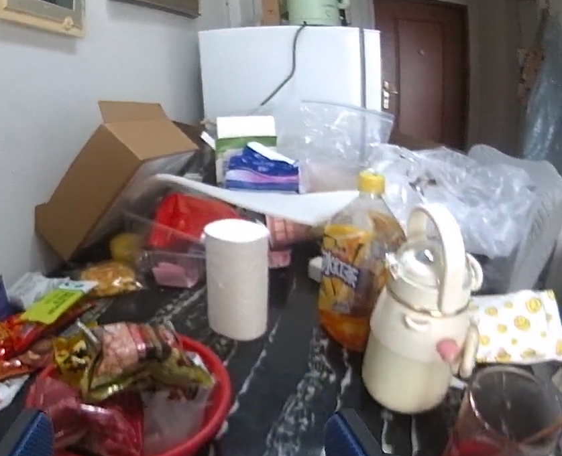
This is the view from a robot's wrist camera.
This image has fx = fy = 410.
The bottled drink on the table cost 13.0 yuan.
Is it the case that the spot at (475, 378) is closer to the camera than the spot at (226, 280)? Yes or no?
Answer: Yes.
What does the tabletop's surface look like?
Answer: Black with white marble-like veins
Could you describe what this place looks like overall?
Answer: It's a cluttered dark tabletop crowded with snack packets, drink containers, plastic bags and a tipped-over cardboard box. Behind it are a white appliance and a brown door.
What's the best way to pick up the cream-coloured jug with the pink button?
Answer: Lift it upright by its top handle.
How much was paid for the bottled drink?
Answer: The bottled drink cost 13.0 yuan.
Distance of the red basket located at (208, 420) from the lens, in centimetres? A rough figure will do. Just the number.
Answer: 29
